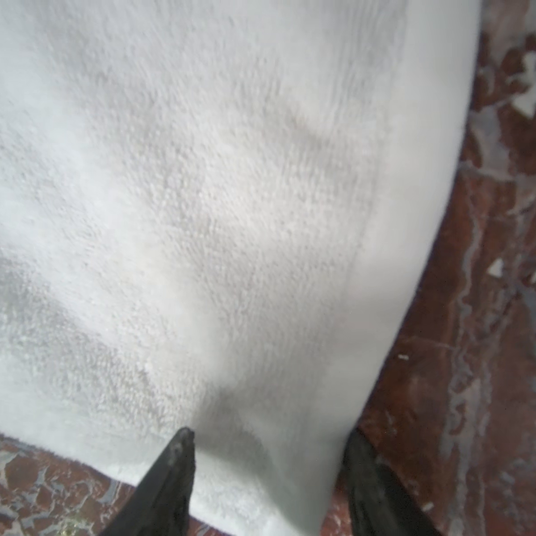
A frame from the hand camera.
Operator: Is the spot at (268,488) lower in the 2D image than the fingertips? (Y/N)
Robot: Y.
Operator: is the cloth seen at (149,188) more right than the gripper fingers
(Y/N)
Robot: N.
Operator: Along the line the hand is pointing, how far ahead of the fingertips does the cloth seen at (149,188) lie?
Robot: Close to 2.2 cm.
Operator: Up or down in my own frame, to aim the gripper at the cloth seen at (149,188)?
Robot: Move up.
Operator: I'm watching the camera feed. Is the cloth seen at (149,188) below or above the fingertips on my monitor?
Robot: In the photo, the cloth seen at (149,188) is above the fingertips.
